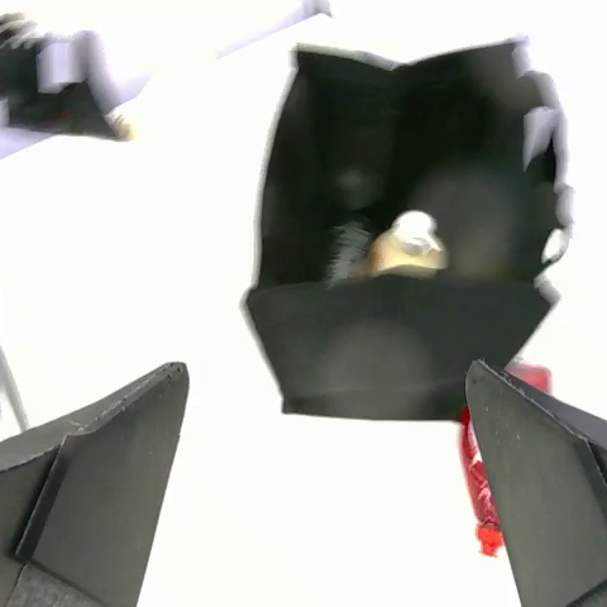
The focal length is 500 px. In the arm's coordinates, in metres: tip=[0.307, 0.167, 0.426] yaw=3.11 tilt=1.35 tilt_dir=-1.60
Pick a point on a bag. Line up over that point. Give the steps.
Bag: at (378, 139)
Spot straight below the gripper: (338, 510)
Offset right in the image ≈ 0.047 m
Offset up in the image ≈ 0.325 m
Image right, in the arm's axes = (cos(yaw), sin(yaw)) = (cos(3.11), sin(3.11)) = (-1.000, 0.032)
Image up, in the arm's axes = (-sin(yaw), cos(yaw)) = (-0.032, -1.000)
Move = offset right × image right + offset up × image up = 0.047 × (-1.000, 0.032) + 0.325 × (-0.032, -1.000) = (-0.057, -0.323) m
Goal = tip + move = (0.307, 0.167) + (-0.057, -0.323) = (0.250, -0.156) m
Length of the move = √((-0.057)² + (-0.323)²) = 0.328 m
Lined up before the move (within 0.02 m)? 0.328 ≥ 0.02, so no
